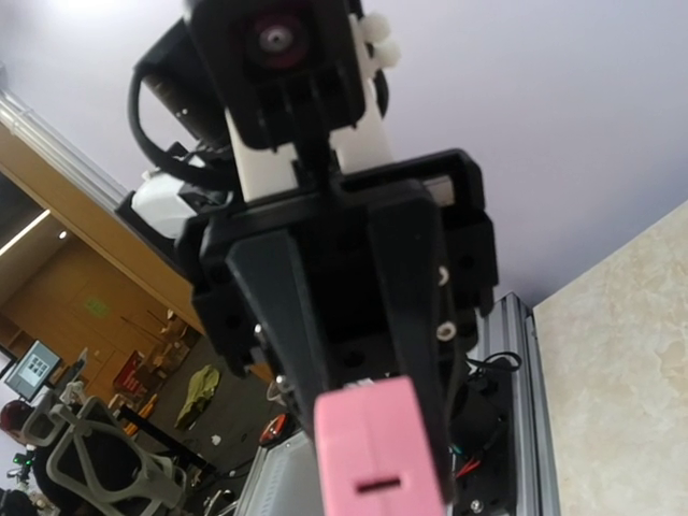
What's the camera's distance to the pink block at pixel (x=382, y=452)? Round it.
3in

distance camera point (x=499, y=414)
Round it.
21in

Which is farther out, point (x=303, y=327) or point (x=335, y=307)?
point (x=335, y=307)

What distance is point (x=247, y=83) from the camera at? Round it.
5in

